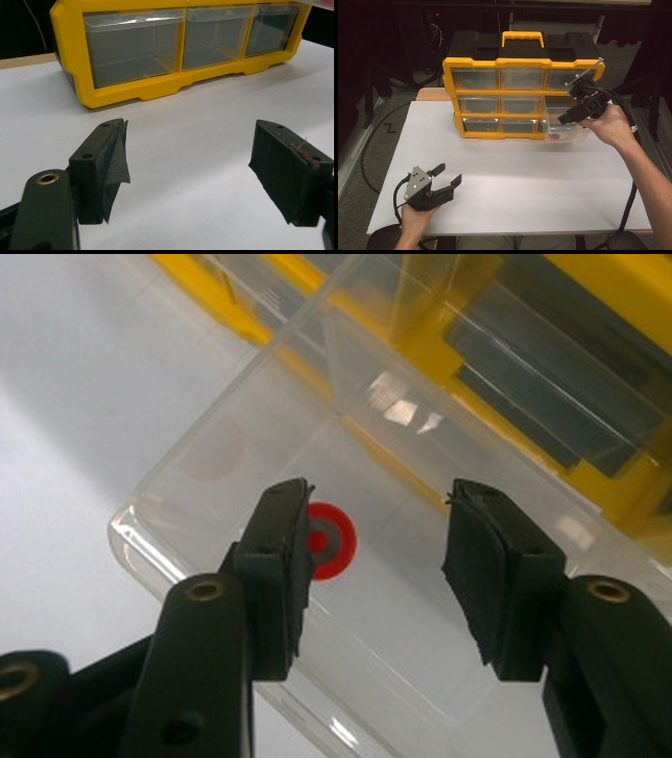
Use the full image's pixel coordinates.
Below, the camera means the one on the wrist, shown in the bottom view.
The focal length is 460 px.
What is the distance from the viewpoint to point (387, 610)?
0.29m

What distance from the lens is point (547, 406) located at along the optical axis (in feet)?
0.61

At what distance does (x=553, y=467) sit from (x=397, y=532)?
13.0cm

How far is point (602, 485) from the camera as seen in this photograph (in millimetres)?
179

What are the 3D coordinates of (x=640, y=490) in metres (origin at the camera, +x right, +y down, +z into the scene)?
(0.120, -0.006, 0.175)

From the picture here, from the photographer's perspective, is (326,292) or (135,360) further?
(135,360)

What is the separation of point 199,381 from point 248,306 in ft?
0.20

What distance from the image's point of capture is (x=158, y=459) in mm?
306

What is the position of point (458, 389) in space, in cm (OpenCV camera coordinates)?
(5.1, -4.8, 18.8)

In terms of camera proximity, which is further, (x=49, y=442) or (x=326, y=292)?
(x=49, y=442)

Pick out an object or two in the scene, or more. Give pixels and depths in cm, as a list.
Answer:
- small red disc [335,540]: 17.1 cm

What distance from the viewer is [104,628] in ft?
0.94

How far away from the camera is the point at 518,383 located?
7.34 inches

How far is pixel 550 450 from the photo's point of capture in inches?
7.18

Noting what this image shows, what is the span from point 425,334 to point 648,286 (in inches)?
4.23

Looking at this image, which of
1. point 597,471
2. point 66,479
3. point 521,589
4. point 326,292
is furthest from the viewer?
point 66,479

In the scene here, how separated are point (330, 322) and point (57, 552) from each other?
25.9cm

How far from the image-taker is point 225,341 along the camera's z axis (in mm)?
321
